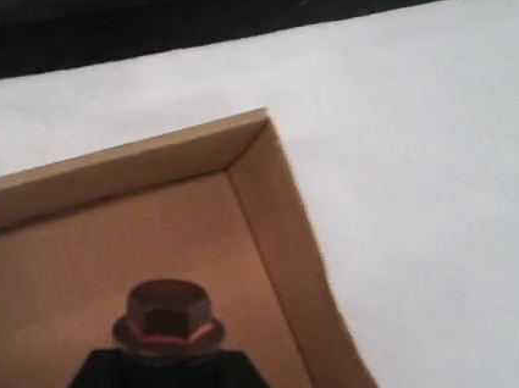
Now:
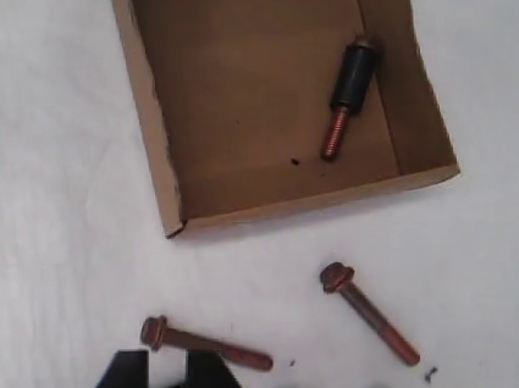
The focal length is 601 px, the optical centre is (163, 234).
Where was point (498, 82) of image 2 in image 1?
[446, 309]
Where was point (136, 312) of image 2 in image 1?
out of view
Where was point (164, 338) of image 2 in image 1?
out of view
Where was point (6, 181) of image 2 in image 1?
out of view
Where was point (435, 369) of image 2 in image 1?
out of view
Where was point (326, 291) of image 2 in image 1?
out of view
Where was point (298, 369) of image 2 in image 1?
out of view
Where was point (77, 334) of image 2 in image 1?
out of view
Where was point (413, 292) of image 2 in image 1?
out of view
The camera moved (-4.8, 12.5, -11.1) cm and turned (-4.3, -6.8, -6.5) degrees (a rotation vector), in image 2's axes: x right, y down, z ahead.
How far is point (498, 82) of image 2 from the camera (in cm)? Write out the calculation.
Same point in image 1: (446, 309)
Lens distortion: small
With the camera's turn undone = (446, 309) rotated by (4.3, 6.8, 6.5) degrees = (527, 304)
Disparity in y = 304 - 82 = 222 px
Pixels from centre = 304 - 234 = 70 px
Depth = (focal length * move down - pixels from centre * move ahead) / disparity = (601 * 12.5 - 70 * (-11.1)) / 222 = (7512.5 - (-777)) / 222 = 8289.5 / 222 = 37.3 cm
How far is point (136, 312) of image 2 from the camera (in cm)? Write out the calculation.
Same point in image 1: out of view, so can't triangulate
Depth: about 32.0 cm
